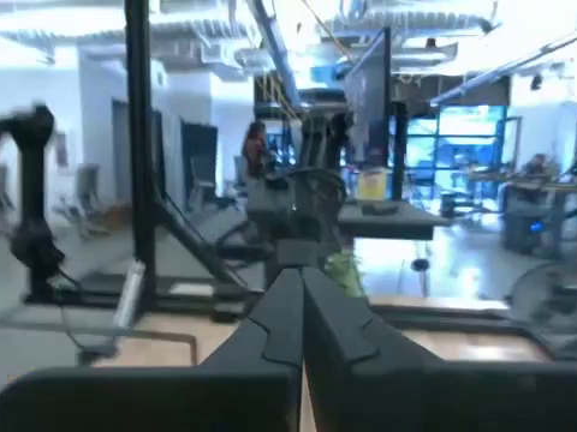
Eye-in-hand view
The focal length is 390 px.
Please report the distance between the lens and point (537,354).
Depth: 695 millimeters.
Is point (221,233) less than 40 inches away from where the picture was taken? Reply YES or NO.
NO
